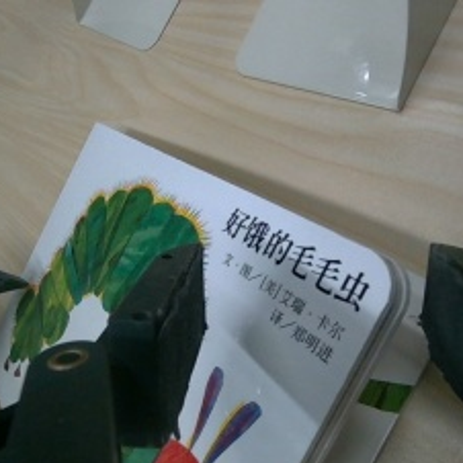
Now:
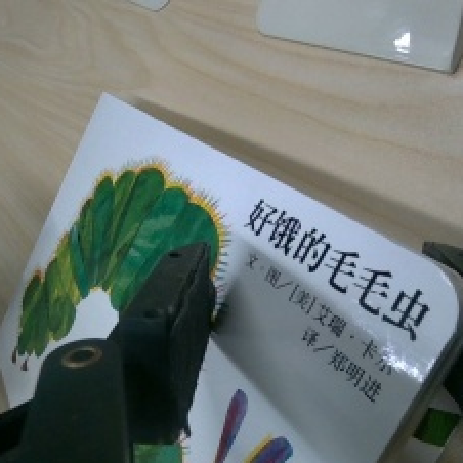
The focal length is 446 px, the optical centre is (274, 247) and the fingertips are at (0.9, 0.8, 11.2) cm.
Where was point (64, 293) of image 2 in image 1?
[58, 302]
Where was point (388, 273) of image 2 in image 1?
[338, 261]
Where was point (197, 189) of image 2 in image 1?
[182, 203]
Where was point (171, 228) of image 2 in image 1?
[158, 237]
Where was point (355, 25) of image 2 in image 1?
[321, 70]
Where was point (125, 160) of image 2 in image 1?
[117, 181]
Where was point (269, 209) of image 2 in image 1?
[243, 216]
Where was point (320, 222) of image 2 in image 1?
[285, 224]
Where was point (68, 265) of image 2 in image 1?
[62, 276]
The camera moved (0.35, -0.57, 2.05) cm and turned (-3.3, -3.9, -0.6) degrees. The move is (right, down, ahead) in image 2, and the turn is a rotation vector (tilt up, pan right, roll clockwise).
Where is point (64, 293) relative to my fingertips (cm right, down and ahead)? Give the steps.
Match in image 1: (58, 302)
Lens distortion: small
Without the rotation = (58, 302) rotated by (3.3, 3.9, 0.6) degrees = (95, 273)
Shift in x = 95 - 64 = 31 px
Pixels from centre = 95 - 274 = -179 px
Depth = (focal length × move right - pixels from centre × move ahead) / shift = (446 × 0.35 - (-179) × 2.05) / 31 = (156.1 - (-366.95)) / 31 = 523.05 / 31 = 16.9 cm
Right of the camera = (x - centre x) × depth / focal length = (64 - 274) × 16.9 / 446 = -8.0 cm
Down from the camera = (y - centre y) × depth / focal length = (293 - 247) × 16.9 / 446 = 1.7 cm
Offset = (right, down, depth) - fingertips = (-8.0, 1.7, 16.9) - (0.9, 0.8, 11.2) = (-8.9, 0.9, 5.7) cm
Is that point where the fingertips would close? no
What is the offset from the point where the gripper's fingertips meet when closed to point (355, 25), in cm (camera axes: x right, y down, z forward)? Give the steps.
Match in image 1: (321, 70)
Lens distortion: small
Without the rotation = (321, 70) rotated by (3.3, 3.9, 0.6) degrees = (356, 38)
Shift in y = 38 - 25 = 13 px
Pixels from centre = 38 - 247 = -209 px
Depth = (focal length × move down - pixels from centre × move ahead) / shift = (446 × (-0.57) - (-209) × 2.05) / 13 = (-254.22 - (-428.45)) / 13 = 174.23 / 13 = 13.4 cm
Right of the camera = (x - centre x) × depth / focal length = (355 - 274) × 13.4 / 446 = 2.4 cm
Down from the camera = (y - centre y) × depth / focal length = (25 - 247) × 13.4 / 446 = -6.7 cm
Offset = (right, down, depth) - fingertips = (2.4, -6.7, 13.4) - (0.9, 0.8, 11.2) = (1.5, -7.5, 2.2) cm
Is that point where the fingertips would close? no
